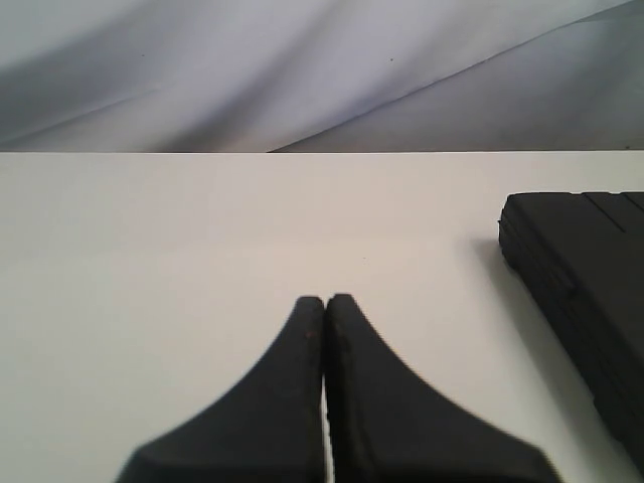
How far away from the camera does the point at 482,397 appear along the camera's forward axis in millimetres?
333

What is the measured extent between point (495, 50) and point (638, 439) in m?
0.759

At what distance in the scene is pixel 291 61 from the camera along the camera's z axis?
34.20 inches

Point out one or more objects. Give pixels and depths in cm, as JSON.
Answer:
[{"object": "case", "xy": [589, 292], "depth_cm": 33.7}]

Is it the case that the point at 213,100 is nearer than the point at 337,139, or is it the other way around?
the point at 213,100

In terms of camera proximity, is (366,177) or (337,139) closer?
(366,177)

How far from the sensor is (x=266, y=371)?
0.264ft

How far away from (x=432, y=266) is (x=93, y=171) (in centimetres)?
43.7

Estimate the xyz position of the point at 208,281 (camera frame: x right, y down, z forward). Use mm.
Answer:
(-99, 55, 438)

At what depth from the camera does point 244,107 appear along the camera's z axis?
90.8cm

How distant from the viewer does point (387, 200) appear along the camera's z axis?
1.878ft

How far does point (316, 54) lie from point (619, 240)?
61.3 cm

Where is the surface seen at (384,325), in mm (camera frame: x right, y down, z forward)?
(51, 84, 392)

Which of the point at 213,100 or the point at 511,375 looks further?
the point at 213,100

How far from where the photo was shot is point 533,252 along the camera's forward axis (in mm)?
407

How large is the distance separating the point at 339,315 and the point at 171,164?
0.590 meters

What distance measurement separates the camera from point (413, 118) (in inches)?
37.57

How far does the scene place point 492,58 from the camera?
2.945ft
